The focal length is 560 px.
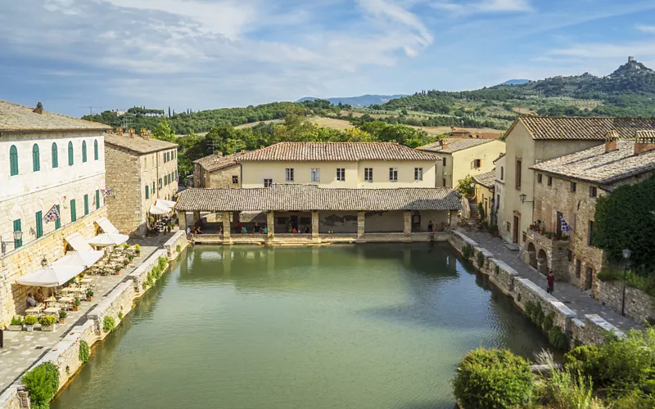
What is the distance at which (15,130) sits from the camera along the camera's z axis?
761 inches

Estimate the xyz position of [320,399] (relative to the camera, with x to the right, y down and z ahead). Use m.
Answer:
(-0.19, 5.33, 15.17)

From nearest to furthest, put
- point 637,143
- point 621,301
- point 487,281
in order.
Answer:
1. point 621,301
2. point 637,143
3. point 487,281

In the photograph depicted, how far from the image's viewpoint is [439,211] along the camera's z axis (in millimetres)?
40562

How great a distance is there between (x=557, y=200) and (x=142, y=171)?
2495cm

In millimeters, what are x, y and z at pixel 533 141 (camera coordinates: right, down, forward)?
(10665, -3286, 28781)

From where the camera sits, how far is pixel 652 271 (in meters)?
19.3

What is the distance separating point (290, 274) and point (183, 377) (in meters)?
13.2

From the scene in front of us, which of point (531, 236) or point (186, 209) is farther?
point (186, 209)

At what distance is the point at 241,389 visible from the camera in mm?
15828

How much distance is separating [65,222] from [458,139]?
145ft

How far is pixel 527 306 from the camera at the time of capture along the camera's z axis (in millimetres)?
21750

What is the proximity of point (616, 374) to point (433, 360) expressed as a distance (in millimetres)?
5785

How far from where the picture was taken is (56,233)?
24.1 meters

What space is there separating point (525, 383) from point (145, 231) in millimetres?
29449

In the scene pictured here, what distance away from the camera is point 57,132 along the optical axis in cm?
2419

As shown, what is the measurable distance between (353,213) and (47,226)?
70.7ft

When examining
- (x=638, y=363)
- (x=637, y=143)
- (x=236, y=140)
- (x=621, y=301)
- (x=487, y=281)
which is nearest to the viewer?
(x=638, y=363)

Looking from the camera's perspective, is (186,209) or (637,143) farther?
(186,209)

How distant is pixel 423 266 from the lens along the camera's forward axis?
102ft

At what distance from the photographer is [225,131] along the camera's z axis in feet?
242

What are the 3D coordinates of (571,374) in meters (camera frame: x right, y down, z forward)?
(6.11, 4.26, 13.95)

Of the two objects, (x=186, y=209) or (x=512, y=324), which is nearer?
(x=512, y=324)
